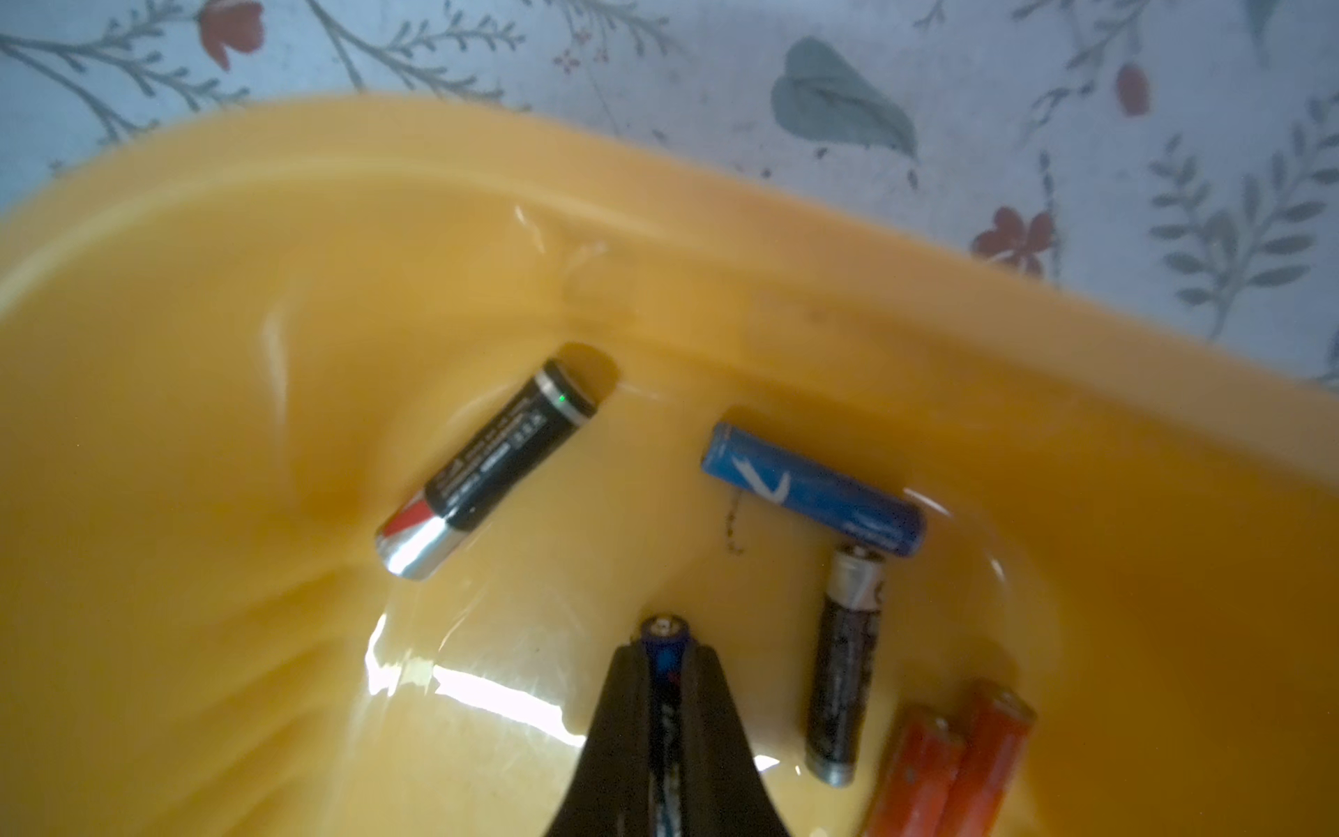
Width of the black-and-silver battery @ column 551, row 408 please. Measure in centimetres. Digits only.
1.2
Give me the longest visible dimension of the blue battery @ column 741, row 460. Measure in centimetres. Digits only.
4.4
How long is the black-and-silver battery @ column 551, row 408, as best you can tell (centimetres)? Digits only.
5.0
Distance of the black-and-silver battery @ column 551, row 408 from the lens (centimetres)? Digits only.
8.8
